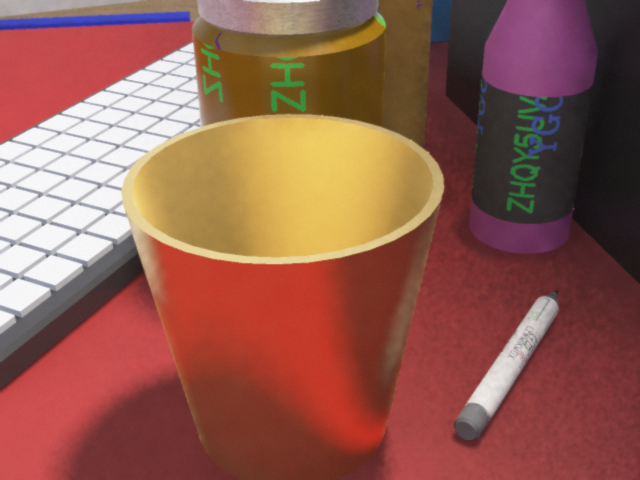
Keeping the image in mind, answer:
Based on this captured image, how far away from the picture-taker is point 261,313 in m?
0.223

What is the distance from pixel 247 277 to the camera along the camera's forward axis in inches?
8.47

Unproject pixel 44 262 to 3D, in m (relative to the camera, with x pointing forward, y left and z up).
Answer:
(0.352, 0.110, -0.009)

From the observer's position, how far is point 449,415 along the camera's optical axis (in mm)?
297

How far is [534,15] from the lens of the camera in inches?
13.33

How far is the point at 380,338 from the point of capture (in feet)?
0.796

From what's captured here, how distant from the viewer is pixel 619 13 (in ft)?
1.146

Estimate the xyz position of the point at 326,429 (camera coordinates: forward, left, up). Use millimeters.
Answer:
(255, -2, -55)

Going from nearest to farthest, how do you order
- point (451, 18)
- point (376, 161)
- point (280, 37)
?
point (376, 161) < point (280, 37) < point (451, 18)

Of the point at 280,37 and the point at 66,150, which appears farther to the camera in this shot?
the point at 66,150

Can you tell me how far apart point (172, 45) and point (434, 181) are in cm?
42.4

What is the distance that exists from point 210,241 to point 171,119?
0.652 feet

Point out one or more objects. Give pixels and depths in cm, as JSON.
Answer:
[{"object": "pen", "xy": [506, 368], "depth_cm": 30.4}]

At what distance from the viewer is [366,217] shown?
0.290 metres

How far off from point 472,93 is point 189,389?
29.8 centimetres

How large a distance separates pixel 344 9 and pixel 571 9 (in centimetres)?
9.6

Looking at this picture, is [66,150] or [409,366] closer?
[409,366]

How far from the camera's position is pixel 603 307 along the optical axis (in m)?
0.349
